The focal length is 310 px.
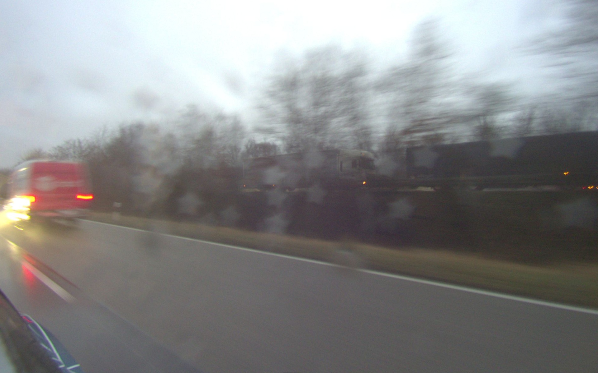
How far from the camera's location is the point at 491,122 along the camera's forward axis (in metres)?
9.16

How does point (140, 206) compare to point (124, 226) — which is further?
point (140, 206)

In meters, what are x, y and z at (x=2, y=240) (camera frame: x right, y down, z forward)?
(-9.32, 1.71, 9.91)

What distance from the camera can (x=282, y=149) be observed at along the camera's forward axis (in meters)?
18.1

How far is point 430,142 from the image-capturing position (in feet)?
37.4

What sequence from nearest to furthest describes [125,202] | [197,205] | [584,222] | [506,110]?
1. [584,222]
2. [506,110]
3. [197,205]
4. [125,202]

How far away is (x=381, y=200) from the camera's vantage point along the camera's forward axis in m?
13.7

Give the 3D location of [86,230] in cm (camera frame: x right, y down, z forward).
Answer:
(-811, 172, 1211)

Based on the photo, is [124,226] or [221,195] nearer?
[124,226]

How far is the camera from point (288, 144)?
18362 millimetres

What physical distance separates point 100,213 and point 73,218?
87cm

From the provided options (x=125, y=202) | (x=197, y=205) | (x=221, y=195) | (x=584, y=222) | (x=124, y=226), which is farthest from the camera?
(x=125, y=202)

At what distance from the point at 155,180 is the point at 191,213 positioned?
7568 millimetres

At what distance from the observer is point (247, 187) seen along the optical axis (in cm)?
1505

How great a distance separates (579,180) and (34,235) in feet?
54.7

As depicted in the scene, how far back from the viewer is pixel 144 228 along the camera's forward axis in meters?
12.6

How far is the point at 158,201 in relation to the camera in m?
19.9

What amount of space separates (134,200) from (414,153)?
20.5 m

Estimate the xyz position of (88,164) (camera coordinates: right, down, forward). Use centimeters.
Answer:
(-742, -74, 1119)

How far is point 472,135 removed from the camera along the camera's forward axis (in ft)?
31.9

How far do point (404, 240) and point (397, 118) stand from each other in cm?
536

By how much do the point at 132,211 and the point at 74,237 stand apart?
44.6 ft

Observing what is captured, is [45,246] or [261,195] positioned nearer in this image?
[45,246]
